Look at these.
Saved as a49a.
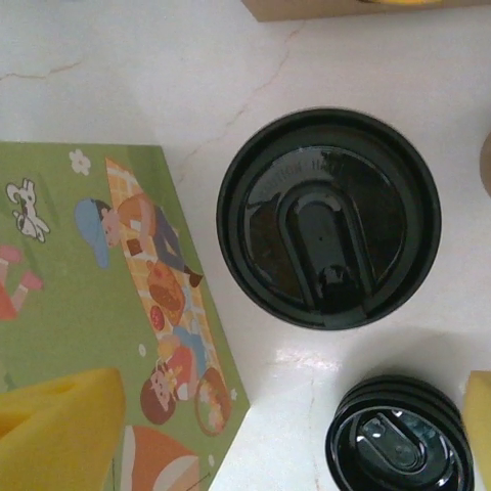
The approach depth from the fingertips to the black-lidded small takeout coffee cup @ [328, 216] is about 6.5 centimeters.
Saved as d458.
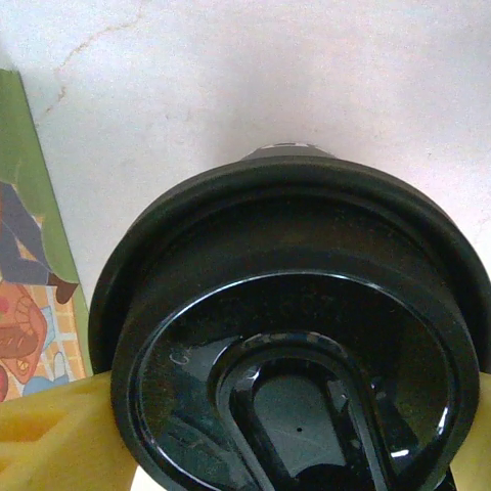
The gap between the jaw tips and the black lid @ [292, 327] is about 2.9 centimeters.
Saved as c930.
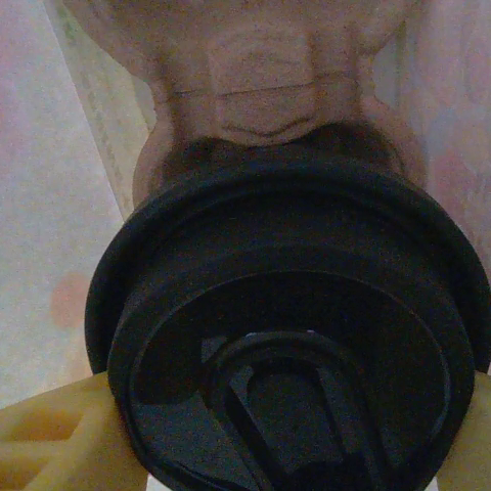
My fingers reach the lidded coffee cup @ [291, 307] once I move 0.1 centimeters to the left, 3.0 centimeters up and 0.9 centimeters back.
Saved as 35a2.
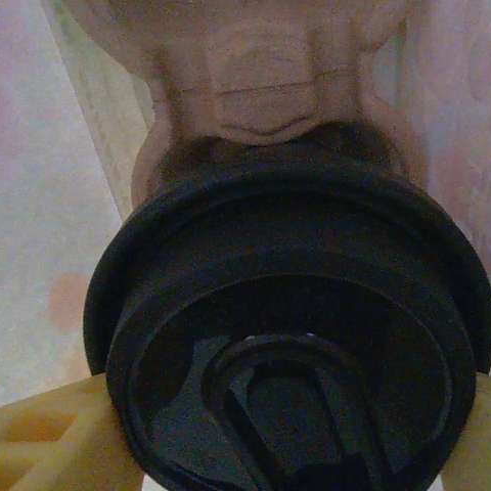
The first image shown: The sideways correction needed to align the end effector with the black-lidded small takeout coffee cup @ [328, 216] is 1.2 centimeters to the right.
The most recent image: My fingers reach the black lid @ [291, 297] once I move 0.1 centimeters to the left, 3.2 centimeters up and 0.9 centimeters back.
